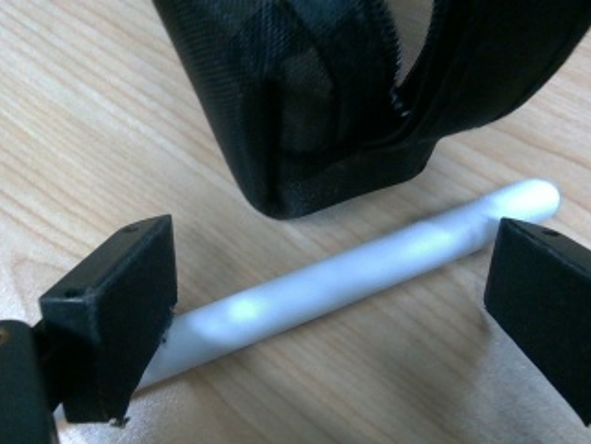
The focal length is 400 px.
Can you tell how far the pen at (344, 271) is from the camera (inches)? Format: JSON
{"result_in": 3.8}
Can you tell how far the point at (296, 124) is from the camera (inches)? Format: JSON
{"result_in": 2.9}
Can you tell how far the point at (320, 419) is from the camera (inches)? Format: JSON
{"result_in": 3.7}
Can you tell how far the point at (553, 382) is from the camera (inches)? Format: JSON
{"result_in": 2.9}
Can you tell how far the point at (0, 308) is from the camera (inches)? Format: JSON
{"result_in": 4.0}
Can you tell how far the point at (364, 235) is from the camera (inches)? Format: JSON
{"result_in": 4.4}
